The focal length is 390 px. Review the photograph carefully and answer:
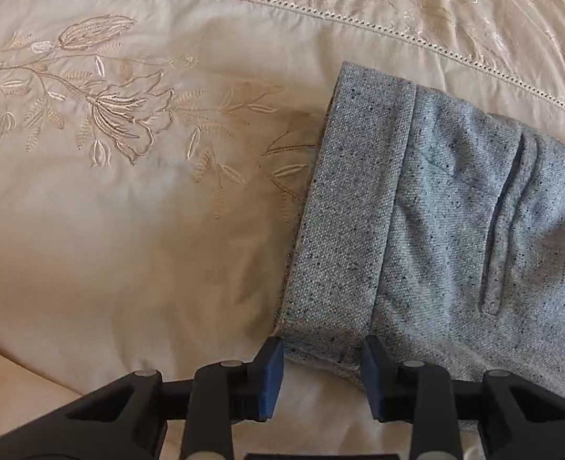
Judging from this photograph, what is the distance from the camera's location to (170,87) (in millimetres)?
212

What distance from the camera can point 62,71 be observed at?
0.205 m

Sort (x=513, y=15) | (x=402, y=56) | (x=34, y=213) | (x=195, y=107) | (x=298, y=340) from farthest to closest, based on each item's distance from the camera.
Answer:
(x=513, y=15), (x=402, y=56), (x=195, y=107), (x=34, y=213), (x=298, y=340)

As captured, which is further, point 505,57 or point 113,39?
point 505,57

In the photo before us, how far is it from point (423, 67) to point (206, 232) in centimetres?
18.4

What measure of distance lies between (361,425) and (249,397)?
0.306 feet

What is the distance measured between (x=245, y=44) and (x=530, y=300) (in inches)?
8.85

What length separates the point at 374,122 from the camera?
0.177 metres

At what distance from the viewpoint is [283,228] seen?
19.4 cm

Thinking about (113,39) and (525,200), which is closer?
(525,200)

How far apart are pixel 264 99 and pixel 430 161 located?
100 mm

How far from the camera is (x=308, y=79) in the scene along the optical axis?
22.8 centimetres

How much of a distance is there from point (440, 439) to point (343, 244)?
0.107 m

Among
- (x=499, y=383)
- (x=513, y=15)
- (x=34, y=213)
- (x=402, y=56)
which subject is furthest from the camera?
(x=513, y=15)

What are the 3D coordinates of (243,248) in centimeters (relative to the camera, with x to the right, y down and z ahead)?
(-1.9, 0.9, 18.9)

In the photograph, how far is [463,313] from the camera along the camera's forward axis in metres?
0.165

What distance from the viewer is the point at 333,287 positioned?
0.517 feet

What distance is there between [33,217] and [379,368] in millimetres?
179

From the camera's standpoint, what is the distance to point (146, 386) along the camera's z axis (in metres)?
0.085

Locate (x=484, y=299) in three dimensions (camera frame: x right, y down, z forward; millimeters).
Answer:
(97, 33, 169)

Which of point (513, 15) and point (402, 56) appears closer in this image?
point (402, 56)

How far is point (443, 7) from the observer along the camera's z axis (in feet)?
0.887

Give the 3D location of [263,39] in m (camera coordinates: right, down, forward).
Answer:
(-0.015, -0.124, 0.235)
